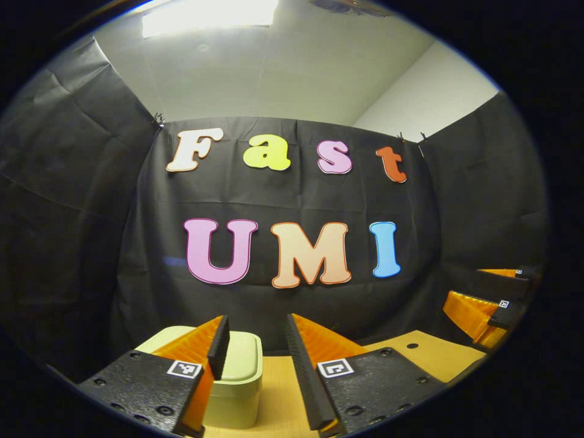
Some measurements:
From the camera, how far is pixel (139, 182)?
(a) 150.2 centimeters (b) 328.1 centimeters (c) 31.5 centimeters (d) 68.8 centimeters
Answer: d
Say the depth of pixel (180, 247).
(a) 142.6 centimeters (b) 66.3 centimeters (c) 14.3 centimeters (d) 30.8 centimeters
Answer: b
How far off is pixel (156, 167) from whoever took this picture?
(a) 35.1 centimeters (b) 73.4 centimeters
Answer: b
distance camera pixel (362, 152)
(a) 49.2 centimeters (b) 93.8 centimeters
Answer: b
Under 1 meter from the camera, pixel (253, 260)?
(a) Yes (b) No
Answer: a
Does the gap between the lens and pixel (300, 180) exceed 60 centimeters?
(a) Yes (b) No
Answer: a
